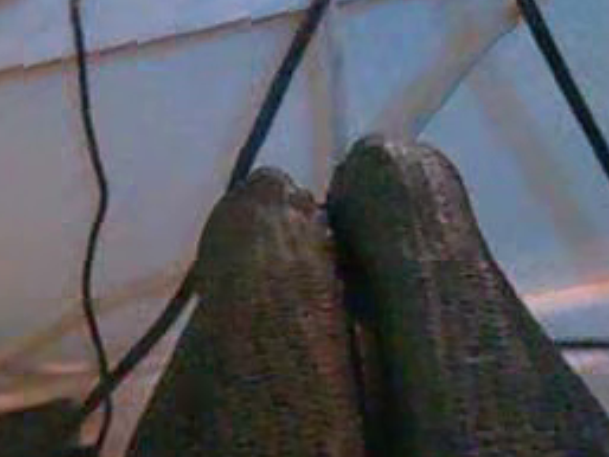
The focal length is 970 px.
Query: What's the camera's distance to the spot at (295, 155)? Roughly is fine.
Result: 0.44 m
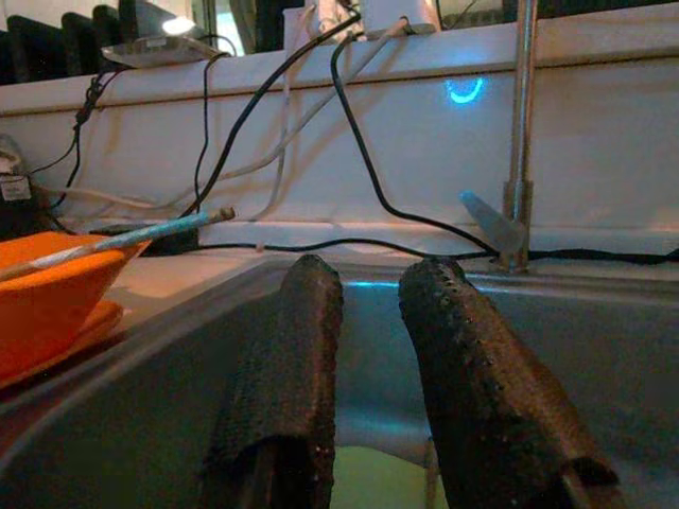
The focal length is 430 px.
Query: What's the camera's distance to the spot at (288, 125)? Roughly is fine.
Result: 0.50 m
